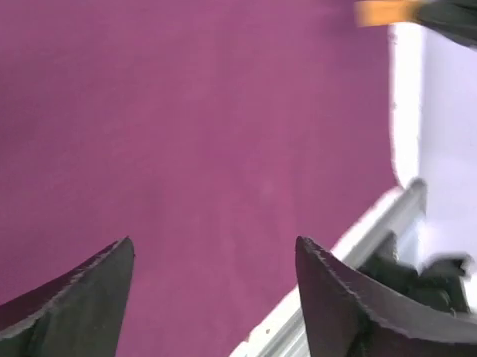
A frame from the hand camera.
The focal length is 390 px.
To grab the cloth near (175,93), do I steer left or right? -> left
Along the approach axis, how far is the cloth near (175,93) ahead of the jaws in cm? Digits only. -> 15.1
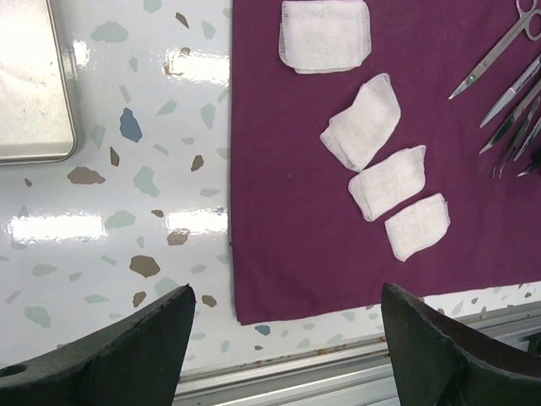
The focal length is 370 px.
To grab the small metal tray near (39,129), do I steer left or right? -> left
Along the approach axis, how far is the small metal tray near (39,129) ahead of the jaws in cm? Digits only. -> 11.4
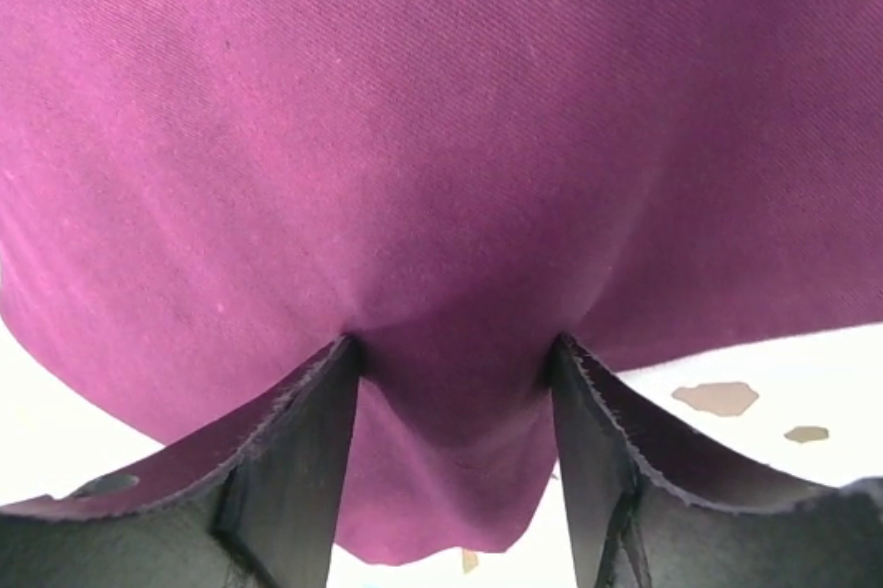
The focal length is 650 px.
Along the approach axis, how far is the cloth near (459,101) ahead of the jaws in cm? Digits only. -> 0.7
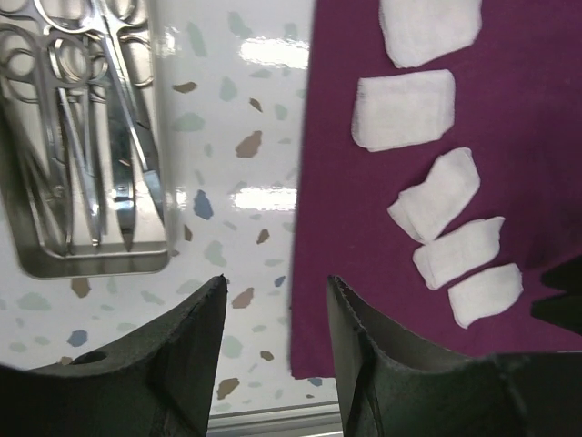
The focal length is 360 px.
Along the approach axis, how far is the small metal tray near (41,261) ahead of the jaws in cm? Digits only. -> 5.0
